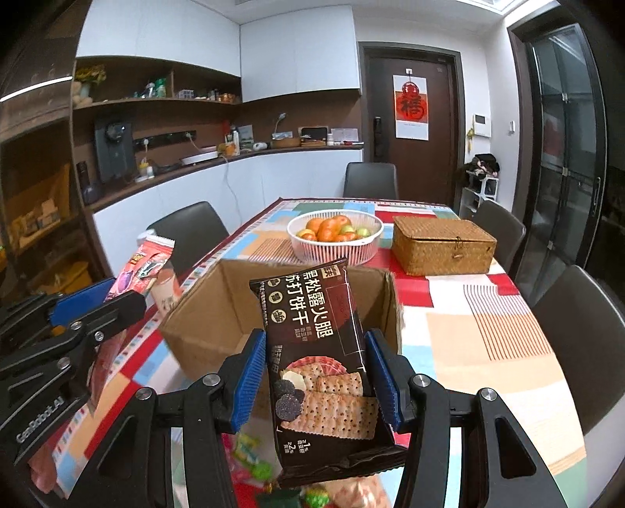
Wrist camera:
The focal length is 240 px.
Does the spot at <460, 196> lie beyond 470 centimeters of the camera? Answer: no
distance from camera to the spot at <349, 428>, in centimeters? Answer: around 8.2 centimeters
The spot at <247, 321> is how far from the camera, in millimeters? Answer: around 373 millimeters
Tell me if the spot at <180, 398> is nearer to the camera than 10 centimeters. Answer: yes
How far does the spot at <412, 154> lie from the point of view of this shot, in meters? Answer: around 2.051 meters
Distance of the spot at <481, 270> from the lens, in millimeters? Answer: around 512 millimeters
